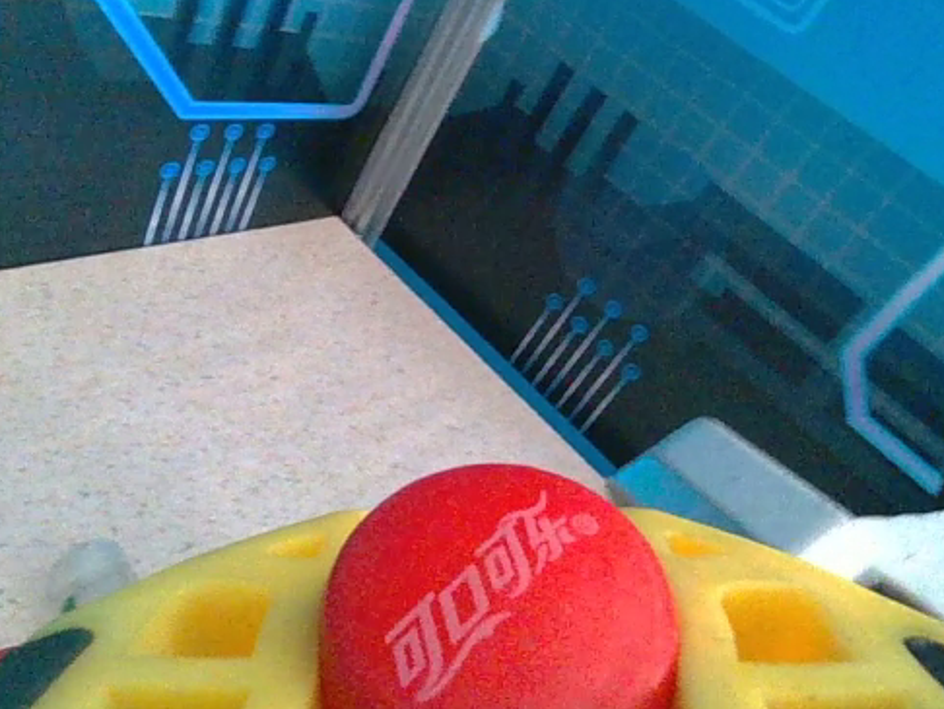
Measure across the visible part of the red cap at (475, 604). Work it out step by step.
Real size ≈ 3.1 cm
Opposite edges: (325, 604), (673, 604)
Size in the image = 673 - 325 = 348 px
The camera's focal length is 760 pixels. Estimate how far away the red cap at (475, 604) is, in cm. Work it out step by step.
Distance = focal length * real size / size in the image = 760 * 3.1 / 348 = 6.8 cm
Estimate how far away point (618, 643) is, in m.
0.061
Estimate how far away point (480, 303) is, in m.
0.875
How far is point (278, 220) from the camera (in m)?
0.832
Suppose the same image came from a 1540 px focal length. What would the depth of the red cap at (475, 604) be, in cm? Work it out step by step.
Distance = focal length * real size / size in the image = 1540 * 3.1 / 348 = 13.7 cm
